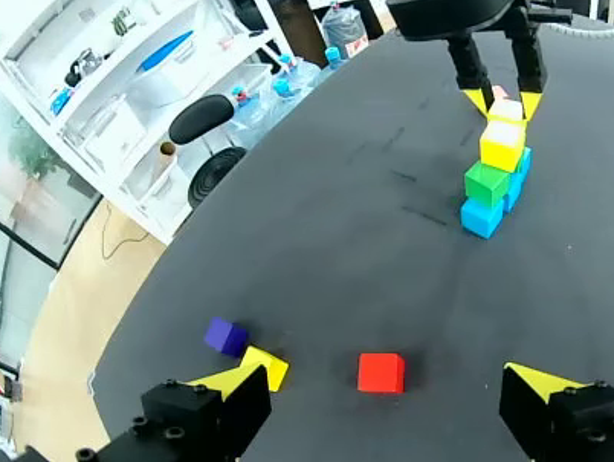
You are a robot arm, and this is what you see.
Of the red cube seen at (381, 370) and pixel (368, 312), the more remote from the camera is pixel (368, 312).
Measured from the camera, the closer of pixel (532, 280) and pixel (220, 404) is pixel (220, 404).
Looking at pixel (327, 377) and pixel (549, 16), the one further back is pixel (327, 377).
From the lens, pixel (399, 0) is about 14.6 centimeters away.
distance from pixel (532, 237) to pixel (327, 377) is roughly 23.1 centimeters
